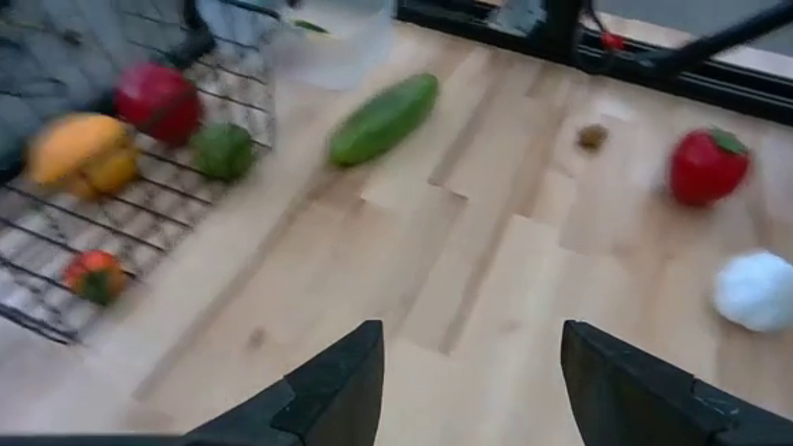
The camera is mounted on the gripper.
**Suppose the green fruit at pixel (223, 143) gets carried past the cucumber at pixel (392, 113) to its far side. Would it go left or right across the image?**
right

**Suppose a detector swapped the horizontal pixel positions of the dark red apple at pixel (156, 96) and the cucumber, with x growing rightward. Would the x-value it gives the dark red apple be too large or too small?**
too large

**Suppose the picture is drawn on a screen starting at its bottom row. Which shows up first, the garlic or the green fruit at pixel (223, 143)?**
the garlic

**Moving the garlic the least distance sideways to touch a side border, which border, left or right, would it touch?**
right

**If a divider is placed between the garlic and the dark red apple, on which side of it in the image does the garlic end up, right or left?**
right

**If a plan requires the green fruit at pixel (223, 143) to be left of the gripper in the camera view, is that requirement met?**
yes

